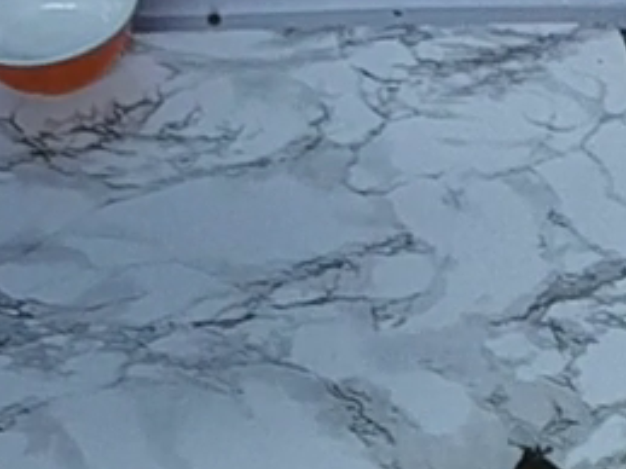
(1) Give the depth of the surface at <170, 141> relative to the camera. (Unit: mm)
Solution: Measured from the camera, the surface at <170, 141> is 484 mm away.
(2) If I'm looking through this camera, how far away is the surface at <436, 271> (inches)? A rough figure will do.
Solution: Looking through the camera, the surface at <436, 271> is about 17 in away.
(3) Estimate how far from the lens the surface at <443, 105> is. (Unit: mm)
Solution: The surface at <443, 105> lies at roughly 511 mm from the camera.
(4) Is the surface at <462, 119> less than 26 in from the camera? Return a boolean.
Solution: True
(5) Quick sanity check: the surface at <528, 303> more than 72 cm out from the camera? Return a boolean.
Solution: False
